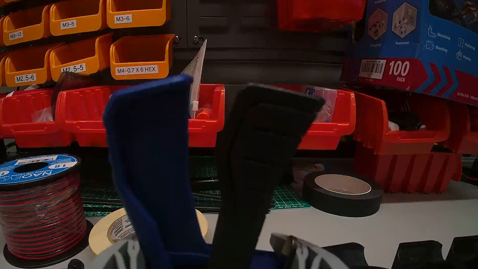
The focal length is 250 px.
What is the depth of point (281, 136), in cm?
7.9
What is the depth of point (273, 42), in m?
0.427
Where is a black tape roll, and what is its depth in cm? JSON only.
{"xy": [347, 194], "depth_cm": 31.8}
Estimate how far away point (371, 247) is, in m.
0.250
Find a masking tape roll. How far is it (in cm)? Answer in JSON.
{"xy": [114, 228], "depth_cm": 24.8}
